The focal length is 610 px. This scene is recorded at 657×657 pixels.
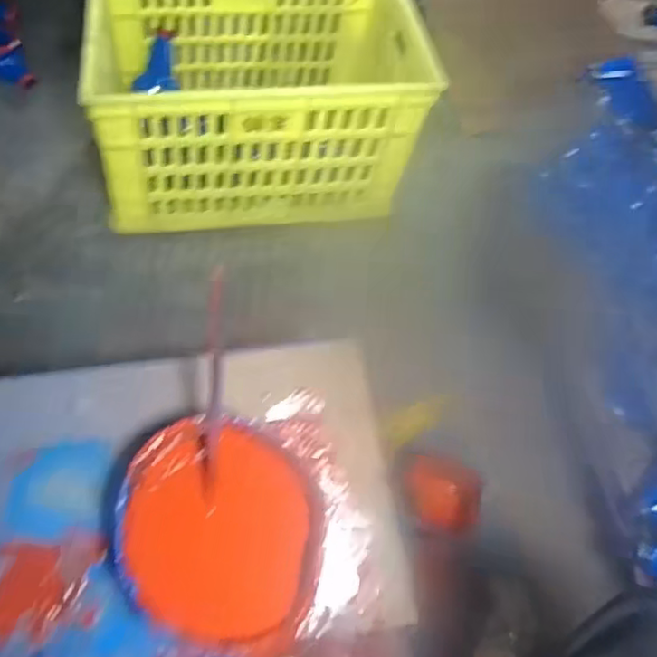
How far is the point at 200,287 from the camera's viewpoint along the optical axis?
986 mm

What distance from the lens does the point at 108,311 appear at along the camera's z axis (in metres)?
0.95

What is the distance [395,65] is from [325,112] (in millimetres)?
177

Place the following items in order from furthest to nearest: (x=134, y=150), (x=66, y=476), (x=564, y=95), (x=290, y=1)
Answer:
1. (x=564, y=95)
2. (x=290, y=1)
3. (x=134, y=150)
4. (x=66, y=476)

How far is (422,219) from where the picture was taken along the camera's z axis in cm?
108.8

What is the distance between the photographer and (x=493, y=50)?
1.16m

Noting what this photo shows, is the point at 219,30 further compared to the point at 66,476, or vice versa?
the point at 219,30

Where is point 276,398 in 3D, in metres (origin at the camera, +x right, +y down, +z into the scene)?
(-0.055, 0.067, 0.640)

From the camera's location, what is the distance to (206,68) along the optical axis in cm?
106.7

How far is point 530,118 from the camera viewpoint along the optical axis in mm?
1201

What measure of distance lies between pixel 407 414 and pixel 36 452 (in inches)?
18.76

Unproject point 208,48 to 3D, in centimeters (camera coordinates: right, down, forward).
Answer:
(-21.8, -51.3, 103.6)

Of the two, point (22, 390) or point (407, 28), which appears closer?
point (22, 390)

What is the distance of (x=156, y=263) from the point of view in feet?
3.21

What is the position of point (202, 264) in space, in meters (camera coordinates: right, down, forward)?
(-0.210, -0.108, 0.993)

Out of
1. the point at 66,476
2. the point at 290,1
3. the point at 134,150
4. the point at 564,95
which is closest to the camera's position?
the point at 66,476

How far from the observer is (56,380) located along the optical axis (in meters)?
0.56

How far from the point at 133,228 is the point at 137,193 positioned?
0.07 meters

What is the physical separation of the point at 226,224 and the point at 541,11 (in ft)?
2.34

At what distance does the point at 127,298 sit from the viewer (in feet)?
3.14

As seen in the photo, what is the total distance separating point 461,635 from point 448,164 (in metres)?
0.69

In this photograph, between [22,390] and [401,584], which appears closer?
[22,390]

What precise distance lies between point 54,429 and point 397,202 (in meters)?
0.66
